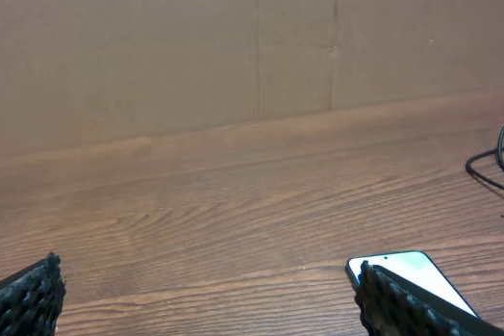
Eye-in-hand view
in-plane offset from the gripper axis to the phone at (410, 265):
right 0.180 m, down 0.133 m
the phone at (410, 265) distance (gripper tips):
0.266 m
